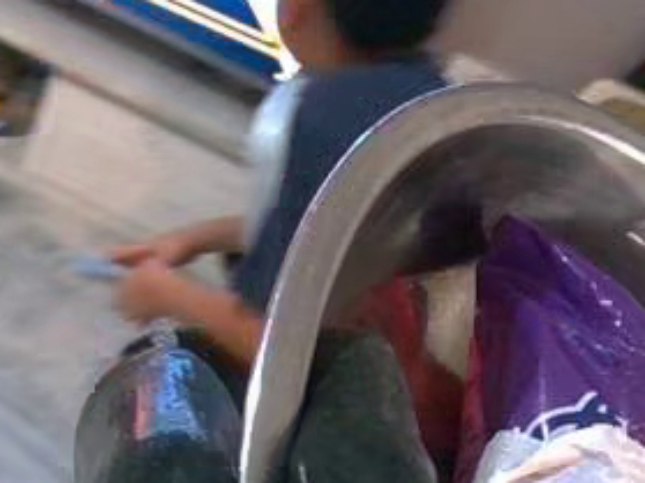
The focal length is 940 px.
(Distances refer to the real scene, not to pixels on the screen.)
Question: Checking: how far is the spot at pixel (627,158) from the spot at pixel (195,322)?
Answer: 811 millimetres or so.

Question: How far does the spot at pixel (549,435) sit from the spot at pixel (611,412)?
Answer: Roughly 11 millimetres.

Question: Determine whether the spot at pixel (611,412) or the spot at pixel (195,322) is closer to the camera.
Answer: Should be the spot at pixel (611,412).

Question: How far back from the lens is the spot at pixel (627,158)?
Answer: It's roughly 153 millimetres from the lens.

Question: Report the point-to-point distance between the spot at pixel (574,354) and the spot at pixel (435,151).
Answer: Estimated: 39 millimetres.

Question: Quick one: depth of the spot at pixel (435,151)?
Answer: Depth: 124 millimetres.

